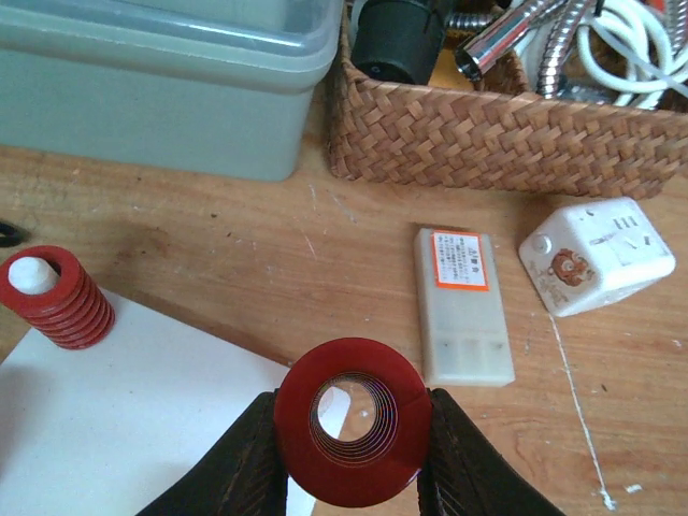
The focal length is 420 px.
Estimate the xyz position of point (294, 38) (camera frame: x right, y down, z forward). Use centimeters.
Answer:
(-2.5, -9.8, 18.2)

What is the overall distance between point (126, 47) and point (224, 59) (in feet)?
0.136

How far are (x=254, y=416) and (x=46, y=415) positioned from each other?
0.168 m

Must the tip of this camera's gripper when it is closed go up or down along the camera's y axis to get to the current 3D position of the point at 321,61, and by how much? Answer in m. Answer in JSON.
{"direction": "up", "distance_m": 0.125}

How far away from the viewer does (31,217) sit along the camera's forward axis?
24.5cm

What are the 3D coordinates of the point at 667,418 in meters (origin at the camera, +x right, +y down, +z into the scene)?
(0.196, 0.097, 0.257)

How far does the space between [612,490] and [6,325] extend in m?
0.338

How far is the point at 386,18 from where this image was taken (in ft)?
0.736

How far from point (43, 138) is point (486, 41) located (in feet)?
0.879

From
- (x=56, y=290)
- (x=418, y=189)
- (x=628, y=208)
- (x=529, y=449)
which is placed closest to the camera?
(x=56, y=290)

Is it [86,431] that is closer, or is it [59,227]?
[86,431]

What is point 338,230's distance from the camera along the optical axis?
0.918 feet

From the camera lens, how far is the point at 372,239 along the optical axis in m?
0.281

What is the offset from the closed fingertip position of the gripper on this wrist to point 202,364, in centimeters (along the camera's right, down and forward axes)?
(-7.5, 1.7, 11.4)

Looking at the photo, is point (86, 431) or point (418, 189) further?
point (418, 189)

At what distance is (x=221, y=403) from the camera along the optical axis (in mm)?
202

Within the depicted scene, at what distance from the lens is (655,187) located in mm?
311

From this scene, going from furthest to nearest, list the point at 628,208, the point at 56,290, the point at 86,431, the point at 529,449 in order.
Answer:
1. the point at 628,208
2. the point at 529,449
3. the point at 86,431
4. the point at 56,290

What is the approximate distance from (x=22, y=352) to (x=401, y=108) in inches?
9.10

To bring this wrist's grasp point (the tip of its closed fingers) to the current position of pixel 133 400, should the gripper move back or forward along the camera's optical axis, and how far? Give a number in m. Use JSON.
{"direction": "forward", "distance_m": 0.101}

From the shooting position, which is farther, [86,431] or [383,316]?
[383,316]

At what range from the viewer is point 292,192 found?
11.33 inches

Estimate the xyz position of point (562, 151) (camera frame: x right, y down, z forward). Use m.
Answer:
(0.140, -0.074, 0.276)

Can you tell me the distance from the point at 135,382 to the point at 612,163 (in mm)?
323

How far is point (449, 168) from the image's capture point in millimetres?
285

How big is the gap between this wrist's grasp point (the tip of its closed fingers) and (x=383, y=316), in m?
0.162

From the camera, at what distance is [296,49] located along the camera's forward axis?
0.600 ft
